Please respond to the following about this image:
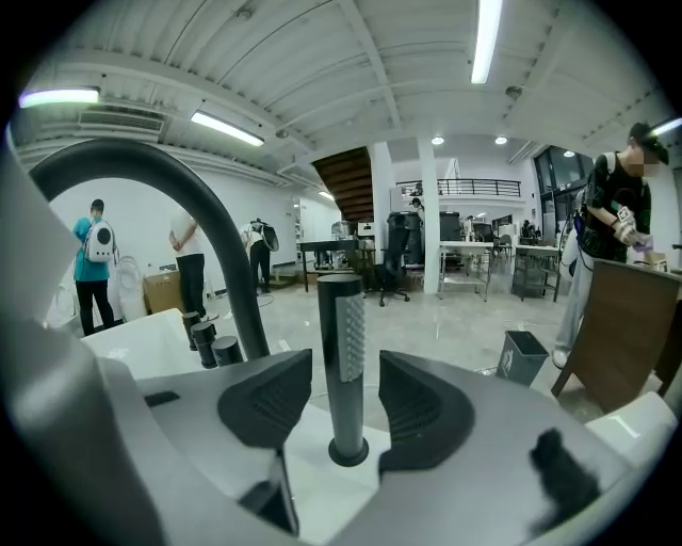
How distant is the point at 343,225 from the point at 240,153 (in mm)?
2894

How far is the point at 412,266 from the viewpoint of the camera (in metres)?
2.698

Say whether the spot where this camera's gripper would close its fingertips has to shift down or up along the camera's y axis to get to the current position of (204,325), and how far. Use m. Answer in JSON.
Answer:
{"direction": "down", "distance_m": 0.049}

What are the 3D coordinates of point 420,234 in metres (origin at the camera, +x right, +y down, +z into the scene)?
(1.362, -0.698, 2.701)

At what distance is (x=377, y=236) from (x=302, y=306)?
178.5 cm

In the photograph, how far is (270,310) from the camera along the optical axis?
2.031 metres

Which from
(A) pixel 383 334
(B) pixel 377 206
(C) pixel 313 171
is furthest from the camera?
(C) pixel 313 171

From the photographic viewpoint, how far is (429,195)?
2.116 meters

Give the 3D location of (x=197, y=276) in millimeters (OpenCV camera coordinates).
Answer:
(-1799, 47, 1567)

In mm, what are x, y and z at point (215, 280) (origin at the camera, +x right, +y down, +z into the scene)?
(-2626, 166, 2768)

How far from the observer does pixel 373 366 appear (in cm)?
100.5

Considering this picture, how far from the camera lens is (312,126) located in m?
2.192

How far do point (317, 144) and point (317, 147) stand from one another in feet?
0.217

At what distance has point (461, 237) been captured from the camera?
2470 mm

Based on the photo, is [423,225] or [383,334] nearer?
[383,334]

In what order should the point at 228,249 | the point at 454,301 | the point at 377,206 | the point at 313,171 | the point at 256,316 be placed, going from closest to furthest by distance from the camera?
the point at 228,249 < the point at 256,316 < the point at 454,301 < the point at 377,206 < the point at 313,171

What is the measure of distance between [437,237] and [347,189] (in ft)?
8.948

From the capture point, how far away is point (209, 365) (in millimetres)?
235

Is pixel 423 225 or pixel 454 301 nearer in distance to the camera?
pixel 454 301

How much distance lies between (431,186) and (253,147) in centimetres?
338.1

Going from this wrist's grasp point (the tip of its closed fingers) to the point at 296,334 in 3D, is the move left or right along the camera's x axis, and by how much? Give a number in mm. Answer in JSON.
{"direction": "left", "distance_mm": 450}

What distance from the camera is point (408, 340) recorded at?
4.115ft

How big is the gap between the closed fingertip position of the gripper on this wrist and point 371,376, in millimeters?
1024

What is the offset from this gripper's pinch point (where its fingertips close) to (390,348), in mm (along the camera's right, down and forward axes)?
(369, 542, 1072)

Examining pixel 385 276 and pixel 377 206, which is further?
pixel 377 206

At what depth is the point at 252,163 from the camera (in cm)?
309.0

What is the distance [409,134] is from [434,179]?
37.31 inches
